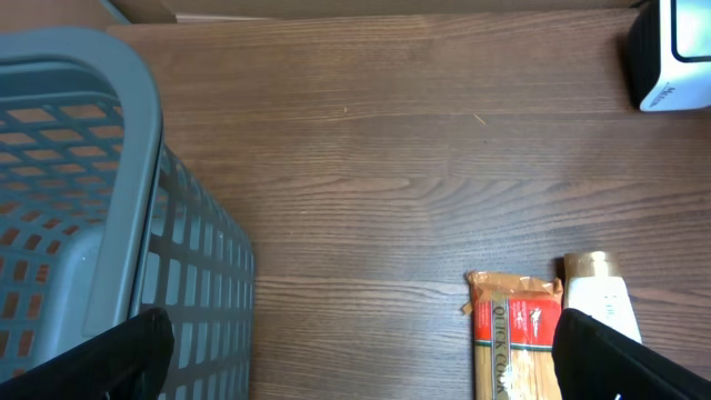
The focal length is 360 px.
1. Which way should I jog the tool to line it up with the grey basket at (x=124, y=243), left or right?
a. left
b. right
a
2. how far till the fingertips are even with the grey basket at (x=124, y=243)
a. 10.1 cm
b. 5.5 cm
b
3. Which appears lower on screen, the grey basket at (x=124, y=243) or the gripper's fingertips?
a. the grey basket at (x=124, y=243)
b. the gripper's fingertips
b
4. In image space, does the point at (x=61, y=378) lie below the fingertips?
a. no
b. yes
b
